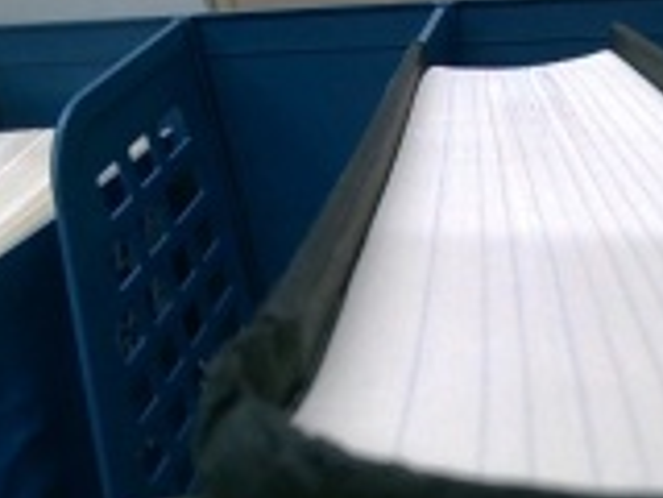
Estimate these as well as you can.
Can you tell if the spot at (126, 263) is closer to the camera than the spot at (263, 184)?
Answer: Yes.
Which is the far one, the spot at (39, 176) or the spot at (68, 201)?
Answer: The spot at (39, 176).
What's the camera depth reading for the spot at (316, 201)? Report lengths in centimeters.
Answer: ~31.1 cm.
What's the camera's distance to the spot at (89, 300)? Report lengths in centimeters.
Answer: ~24.0 cm.
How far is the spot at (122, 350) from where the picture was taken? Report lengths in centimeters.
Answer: ~25.3 cm.
